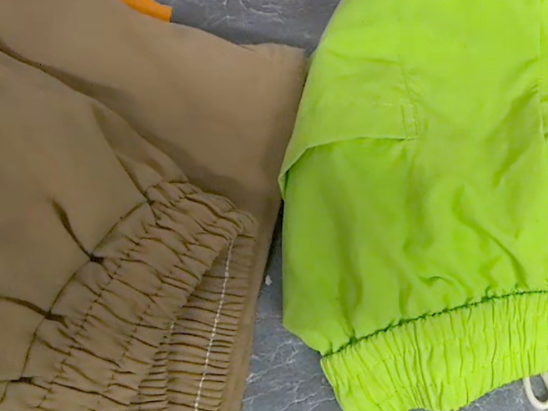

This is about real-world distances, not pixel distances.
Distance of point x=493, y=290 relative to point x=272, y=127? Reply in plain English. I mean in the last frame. Point x=272, y=127 and point x=493, y=290 sit about 14.9 centimeters from each other.
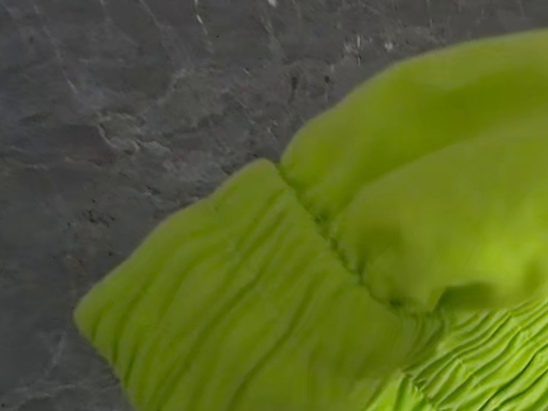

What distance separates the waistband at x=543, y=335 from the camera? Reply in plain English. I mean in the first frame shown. The depth of the waistband at x=543, y=335 is 28.2 centimeters.
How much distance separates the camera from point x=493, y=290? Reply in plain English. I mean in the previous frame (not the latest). Relative to the camera, point x=493, y=290 sits at a depth of 28.3 centimeters.
